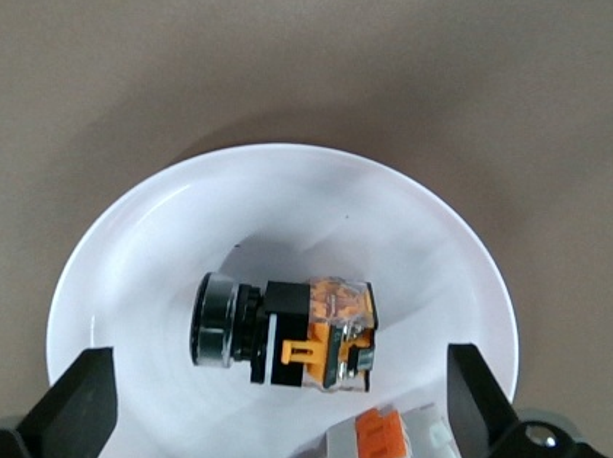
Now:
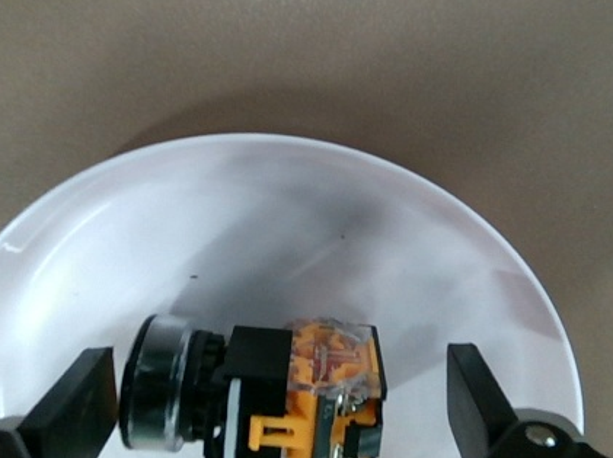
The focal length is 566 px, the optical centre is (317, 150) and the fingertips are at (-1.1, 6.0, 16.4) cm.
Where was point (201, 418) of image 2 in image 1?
[248, 342]
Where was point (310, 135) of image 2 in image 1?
[322, 144]
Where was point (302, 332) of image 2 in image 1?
[316, 285]
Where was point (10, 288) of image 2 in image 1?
[104, 256]
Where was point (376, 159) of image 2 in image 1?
[373, 162]
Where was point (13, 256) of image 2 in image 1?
[106, 233]
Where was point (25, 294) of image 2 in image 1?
[114, 259]
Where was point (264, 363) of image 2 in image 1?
[292, 304]
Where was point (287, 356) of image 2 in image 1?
[307, 301]
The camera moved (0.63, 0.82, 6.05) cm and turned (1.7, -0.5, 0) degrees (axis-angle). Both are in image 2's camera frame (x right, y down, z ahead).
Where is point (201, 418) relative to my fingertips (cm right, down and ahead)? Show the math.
Match in image 1: (248, 342)
Lens distortion: small
With the camera's turn undone = (248, 342) rotated by (-1.7, 0.5, 0) degrees = (252, 361)
Disparity in y = 361 − 418 = -57 px
Pixels from centre = 361 − 150 = 211 px
Depth = (focal length × move down − pixels from centre × move ahead) ÷ disparity = (566 × 0.82 − 211 × 6.05) ÷ (-57) = (464.12 − 1276.55) ÷ (-57) = -812.43 ÷ (-57) = 14.3 cm
Right of the camera = (x − centre x) × depth ÷ focal length = (201 − 317) × 14.3 ÷ 566 = -2.9 cm
Down from the camera = (y − centre y) × depth ÷ focal length = (418 − 150) × 14.3 ÷ 566 = 6.8 cm
Offset = (right, down, depth) − fingertips = (-2.9, 6.8, 14.3) − (-1.1, 6.0, 16.4) = (-1.8, 0.8, -2.1) cm
Would the fingertips close on that exact spot? yes
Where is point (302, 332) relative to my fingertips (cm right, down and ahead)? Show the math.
Match in image 1: (316, 285)
Lens distortion: small
With the camera's turn undone = (316, 285) rotated by (-1.7, 0.5, 0) degrees = (321, 303)
Disparity in y = 303 − 332 = -29 px
Pixels from centre = 303 − 150 = 153 px
Depth = (focal length × move down − pixels from centre × move ahead) ÷ disparity = (566 × 0.82 − 153 × 6.05) ÷ (-29) = (464.12 − 925.65) ÷ (-29) = -461.53 ÷ (-29) = 15.9 cm
Right of the camera = (x − centre x) × depth ÷ focal length = (302 − 317) × 15.9 ÷ 566 = -0.4 cm
Down from the camera = (y − centre y) × depth ÷ focal length = (332 − 150) × 15.9 ÷ 566 = 5.1 cm
Offset = (right, down, depth) − fingertips = (-0.4, 5.1, 15.9) − (-1.1, 6.0, 16.4) = (0.7, -0.9, -0.5) cm
Would the fingertips close on that exact spot? yes
